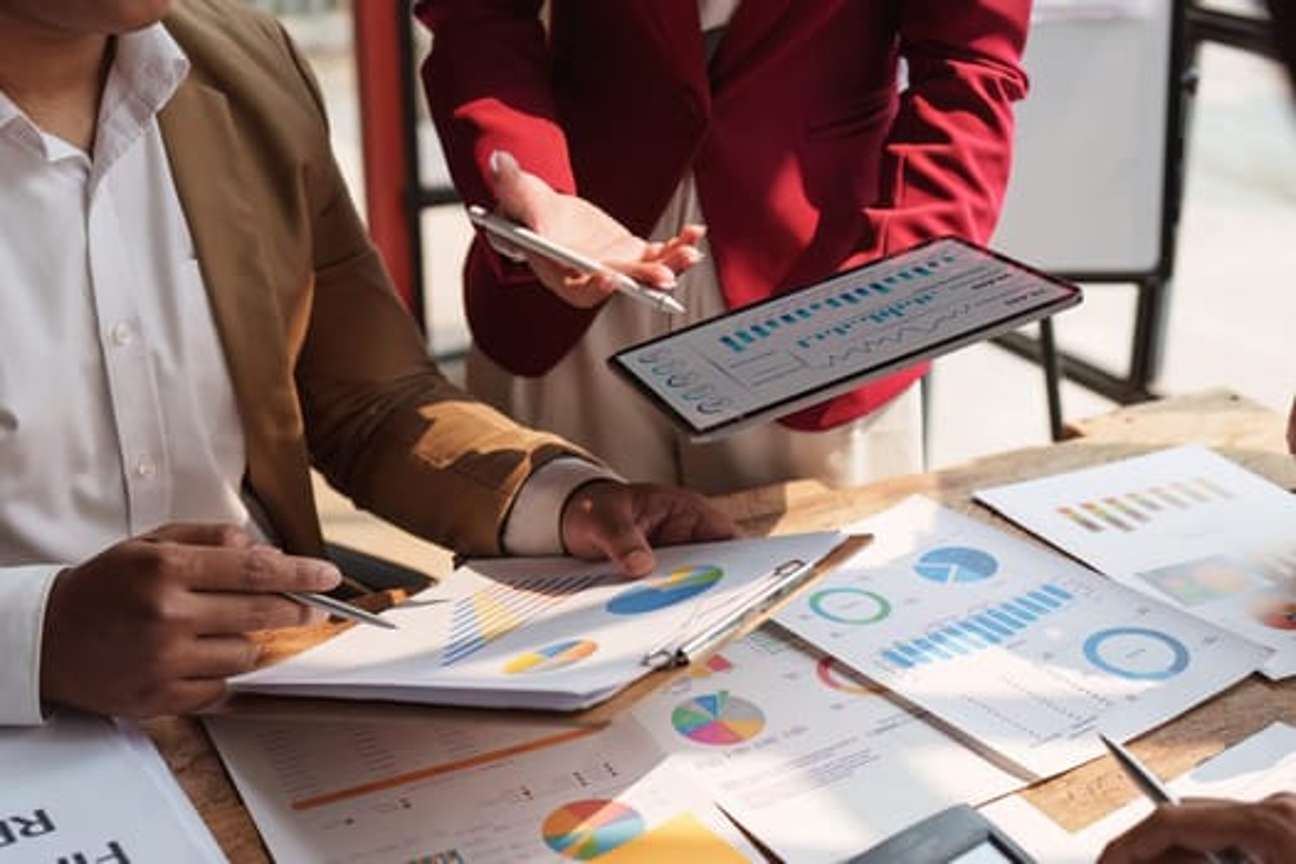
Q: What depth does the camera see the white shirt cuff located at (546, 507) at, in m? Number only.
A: 1.34
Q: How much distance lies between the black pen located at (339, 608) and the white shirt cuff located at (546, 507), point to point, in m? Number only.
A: 0.19
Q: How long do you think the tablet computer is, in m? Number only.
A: 0.23
